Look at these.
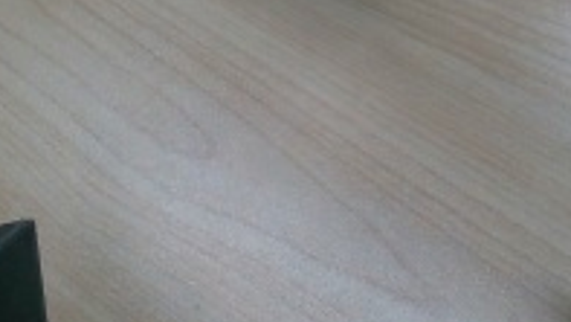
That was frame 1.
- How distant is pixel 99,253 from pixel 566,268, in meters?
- approx. 0.108 metres
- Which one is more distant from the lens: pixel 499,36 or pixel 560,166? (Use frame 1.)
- pixel 499,36
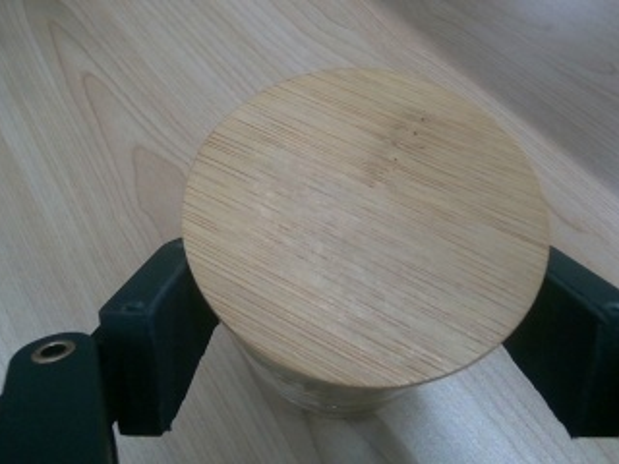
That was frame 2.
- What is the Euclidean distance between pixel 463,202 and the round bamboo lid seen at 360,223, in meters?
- approx. 0.020 metres
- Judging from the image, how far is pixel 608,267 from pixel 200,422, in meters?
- approx. 0.197 metres
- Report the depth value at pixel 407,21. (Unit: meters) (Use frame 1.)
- approx. 0.186 metres
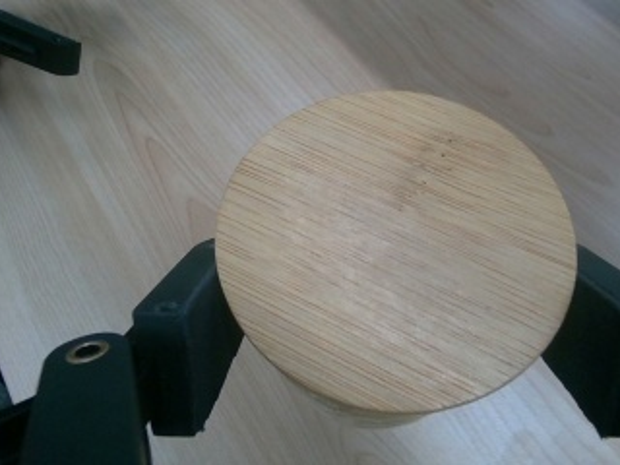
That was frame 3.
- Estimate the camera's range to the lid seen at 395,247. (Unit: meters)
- approx. 0.075 metres
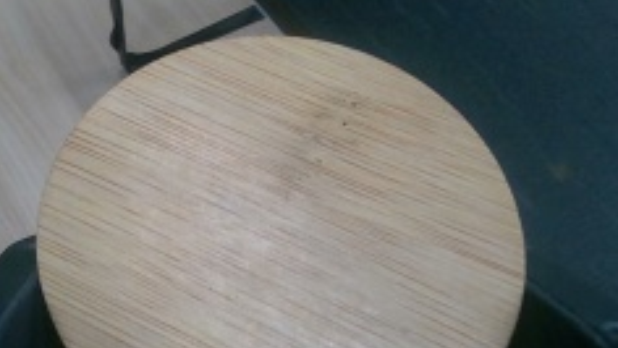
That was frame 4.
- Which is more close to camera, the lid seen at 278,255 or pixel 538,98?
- the lid seen at 278,255
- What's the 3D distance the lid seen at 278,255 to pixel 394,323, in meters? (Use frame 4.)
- approx. 0.017 metres
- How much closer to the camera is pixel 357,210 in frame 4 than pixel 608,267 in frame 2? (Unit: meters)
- 0.115 metres
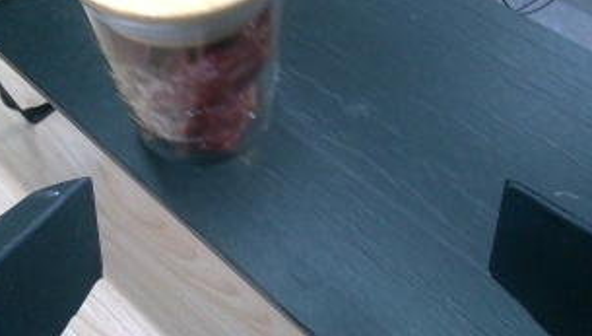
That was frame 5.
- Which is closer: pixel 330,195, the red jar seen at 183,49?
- the red jar seen at 183,49
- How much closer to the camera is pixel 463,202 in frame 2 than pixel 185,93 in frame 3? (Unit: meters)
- 0.271 metres
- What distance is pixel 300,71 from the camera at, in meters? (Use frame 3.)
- approx. 0.351 metres
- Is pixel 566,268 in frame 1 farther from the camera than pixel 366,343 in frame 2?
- yes
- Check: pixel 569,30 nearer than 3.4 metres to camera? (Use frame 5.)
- yes
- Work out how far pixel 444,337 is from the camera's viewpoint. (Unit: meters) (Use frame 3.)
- approx. 0.068 metres
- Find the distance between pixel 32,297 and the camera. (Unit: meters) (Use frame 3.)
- approx. 0.289 metres
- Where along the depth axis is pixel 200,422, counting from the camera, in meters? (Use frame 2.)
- approx. 0.169 metres
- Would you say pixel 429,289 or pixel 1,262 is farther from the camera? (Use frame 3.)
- pixel 1,262
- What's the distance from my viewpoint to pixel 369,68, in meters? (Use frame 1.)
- approx. 0.177 metres
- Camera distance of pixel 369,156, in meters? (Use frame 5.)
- approx. 0.175 metres
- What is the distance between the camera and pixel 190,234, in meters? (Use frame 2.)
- approx. 0.077 metres
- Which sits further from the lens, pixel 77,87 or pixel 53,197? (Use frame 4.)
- pixel 77,87
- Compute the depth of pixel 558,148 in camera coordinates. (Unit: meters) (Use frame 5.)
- approx. 0.184 metres
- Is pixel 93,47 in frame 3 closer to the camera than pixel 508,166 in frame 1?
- no
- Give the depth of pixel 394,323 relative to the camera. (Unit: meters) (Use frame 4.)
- approx. 0.075 metres
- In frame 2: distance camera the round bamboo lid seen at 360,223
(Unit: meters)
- approx. 0.077 metres
